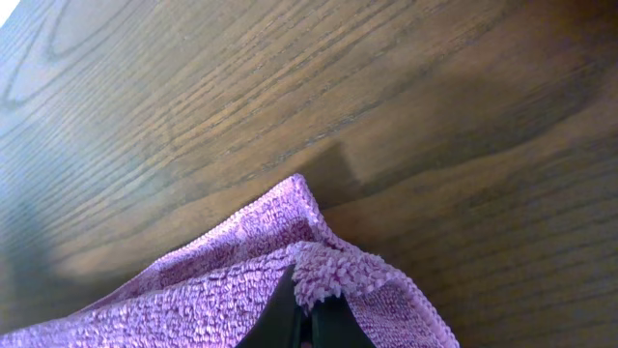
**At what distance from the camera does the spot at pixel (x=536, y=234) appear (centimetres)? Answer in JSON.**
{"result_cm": 9.3}

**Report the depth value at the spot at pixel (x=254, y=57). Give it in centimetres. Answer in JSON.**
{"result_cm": 15.5}

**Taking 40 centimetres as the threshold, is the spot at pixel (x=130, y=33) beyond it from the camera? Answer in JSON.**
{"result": false}

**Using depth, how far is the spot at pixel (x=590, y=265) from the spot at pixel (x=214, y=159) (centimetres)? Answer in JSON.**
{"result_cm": 14.9}

